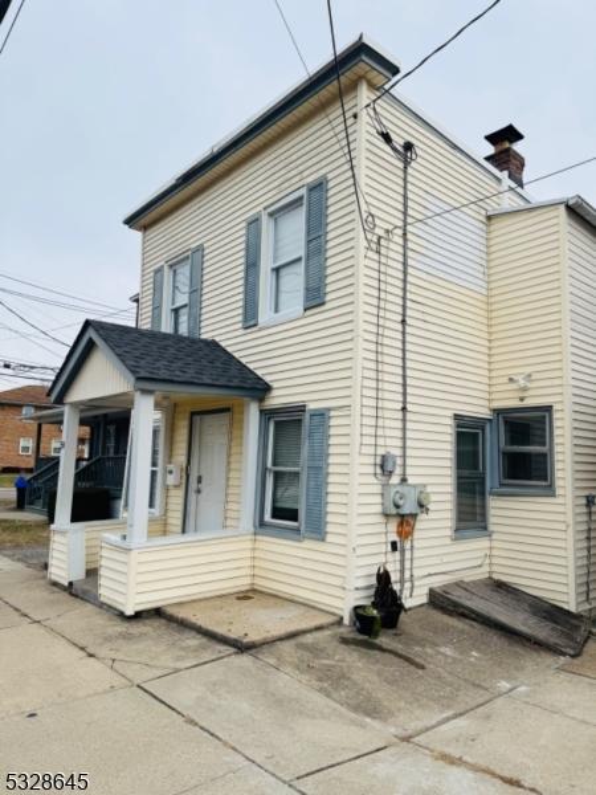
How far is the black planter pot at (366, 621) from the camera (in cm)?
539.8
